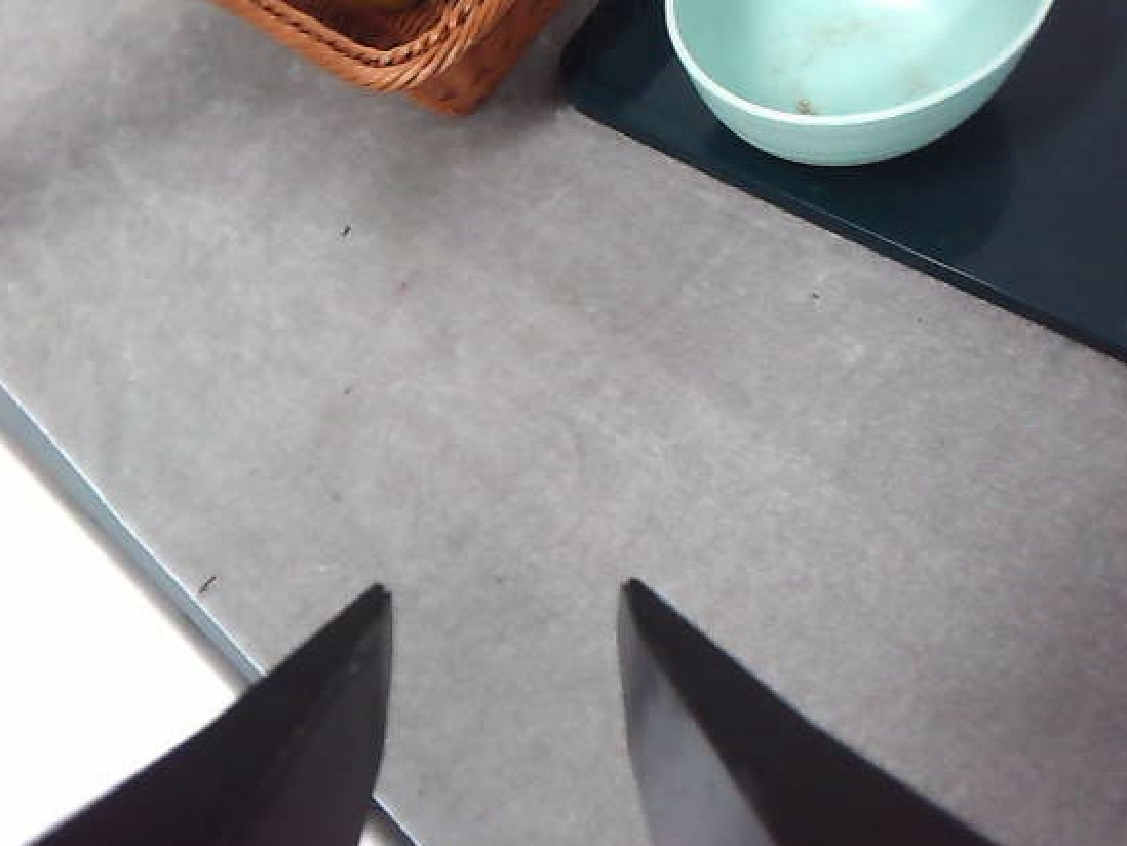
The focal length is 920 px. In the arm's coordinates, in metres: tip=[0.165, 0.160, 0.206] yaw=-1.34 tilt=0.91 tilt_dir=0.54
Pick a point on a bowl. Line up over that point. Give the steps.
Bowl: pixel (842, 29)
Going straight down, the gripper lands at: (718, 759)
Error right in the picture ≈ 0.076 m
Error up in the picture ≈ 0.256 m
Picture right, in the arm's axes = (cos(yaw), sin(yaw)) = (cos(-1.34), sin(-1.34)) = (0.229, -0.973)
Picture up, in the arm's axes = (-sin(yaw), cos(yaw)) = (0.973, 0.229)
Move = error right × picture right + error up × picture up = 0.076 × (0.229, -0.973) + 0.256 × (0.973, 0.229) = (0.266, -0.015) m
New position = tip + move = (0.165, 0.160) + (0.266, -0.015) = (0.431, 0.145) m
Distance to move = √(0.266² + (-0.015)²) = 0.266 m
Lined up before the move (within 0.02 m)? 0.266 ≥ 0.02, so no
